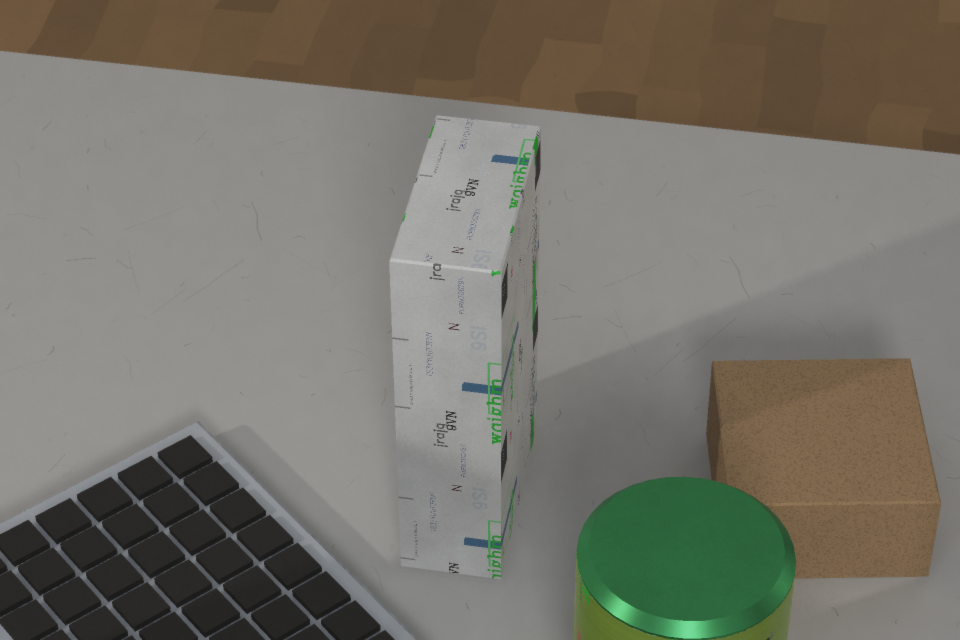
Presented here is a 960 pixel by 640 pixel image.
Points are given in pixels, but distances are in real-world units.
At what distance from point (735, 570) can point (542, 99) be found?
60.82 inches

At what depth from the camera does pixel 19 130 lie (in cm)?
117.7

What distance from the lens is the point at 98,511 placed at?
96.5 centimetres

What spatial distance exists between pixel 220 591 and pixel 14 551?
3.28 inches

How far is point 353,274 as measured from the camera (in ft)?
3.599

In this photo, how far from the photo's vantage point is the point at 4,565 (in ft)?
3.098

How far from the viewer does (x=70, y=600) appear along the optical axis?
93.1 cm

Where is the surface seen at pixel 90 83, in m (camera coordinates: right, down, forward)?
(-0.192, -0.117, 1.205)

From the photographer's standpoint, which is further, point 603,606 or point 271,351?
point 271,351

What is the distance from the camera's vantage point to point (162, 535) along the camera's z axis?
3.135 ft

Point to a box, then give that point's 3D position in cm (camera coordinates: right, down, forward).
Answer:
[466,343], at (-0.5, 0.8, 87.9)

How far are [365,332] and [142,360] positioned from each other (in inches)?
3.83

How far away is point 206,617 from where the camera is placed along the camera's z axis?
0.924 metres

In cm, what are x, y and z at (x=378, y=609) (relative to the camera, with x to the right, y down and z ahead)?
(-3.9, 11.0, 93.1)

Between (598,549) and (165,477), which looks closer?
(598,549)

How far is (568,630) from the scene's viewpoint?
941 millimetres

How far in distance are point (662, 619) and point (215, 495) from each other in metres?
0.239

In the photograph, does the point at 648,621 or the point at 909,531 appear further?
the point at 909,531
